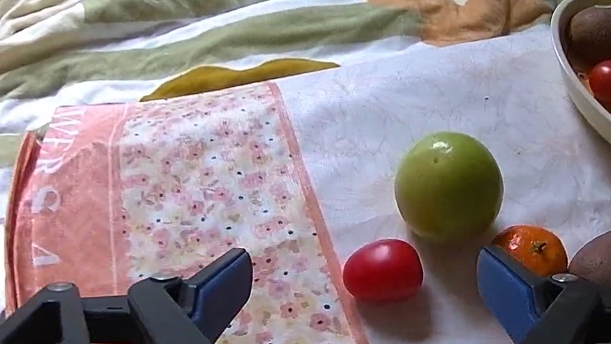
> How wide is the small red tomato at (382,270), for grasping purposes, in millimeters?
36
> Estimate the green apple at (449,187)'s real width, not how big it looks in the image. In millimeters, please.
53
